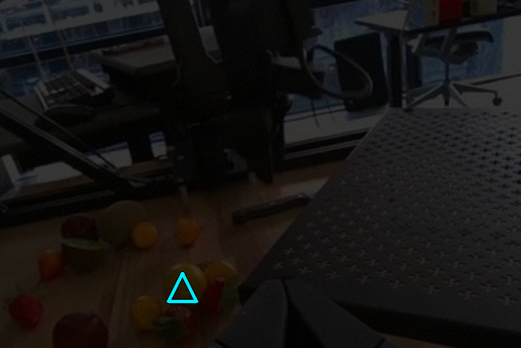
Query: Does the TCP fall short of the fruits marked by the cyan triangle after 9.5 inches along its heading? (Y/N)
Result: Y
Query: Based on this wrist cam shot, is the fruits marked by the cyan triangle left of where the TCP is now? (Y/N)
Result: Y
